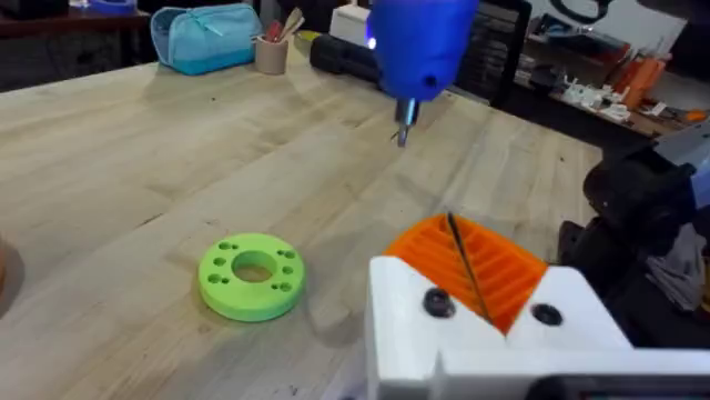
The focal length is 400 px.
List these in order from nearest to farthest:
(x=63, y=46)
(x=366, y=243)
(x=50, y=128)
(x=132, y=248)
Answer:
1. (x=132, y=248)
2. (x=366, y=243)
3. (x=50, y=128)
4. (x=63, y=46)

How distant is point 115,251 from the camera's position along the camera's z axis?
1.152ft

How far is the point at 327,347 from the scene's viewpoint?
320 millimetres

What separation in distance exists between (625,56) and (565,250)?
136.8 cm

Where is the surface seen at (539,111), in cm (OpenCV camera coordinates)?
(62.1, -30.5, 133.5)

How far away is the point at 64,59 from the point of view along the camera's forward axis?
7.474 ft

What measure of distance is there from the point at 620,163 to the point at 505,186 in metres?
0.235

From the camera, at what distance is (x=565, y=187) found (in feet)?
2.147

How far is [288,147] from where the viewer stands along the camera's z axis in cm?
56.4

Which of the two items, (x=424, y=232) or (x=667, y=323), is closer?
(x=424, y=232)

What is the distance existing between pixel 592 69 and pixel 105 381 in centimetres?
166.2

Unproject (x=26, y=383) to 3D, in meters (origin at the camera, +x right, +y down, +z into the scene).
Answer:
(-0.204, 0.112, 0.253)

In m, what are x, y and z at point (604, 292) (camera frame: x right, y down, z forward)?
(0.256, 0.090, 0.411)

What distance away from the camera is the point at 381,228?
460 mm

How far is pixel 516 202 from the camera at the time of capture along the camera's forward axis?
1.894 ft

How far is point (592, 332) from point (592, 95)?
58.02 inches

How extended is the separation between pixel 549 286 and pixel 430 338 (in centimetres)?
4.5

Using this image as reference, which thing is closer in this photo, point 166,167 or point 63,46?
point 166,167

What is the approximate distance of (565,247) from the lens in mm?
483

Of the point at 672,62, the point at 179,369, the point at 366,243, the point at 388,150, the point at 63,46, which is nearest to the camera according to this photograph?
the point at 179,369

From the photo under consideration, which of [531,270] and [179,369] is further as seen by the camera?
[179,369]

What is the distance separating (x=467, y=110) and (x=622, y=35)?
3.899 feet

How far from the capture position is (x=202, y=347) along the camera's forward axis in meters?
0.298
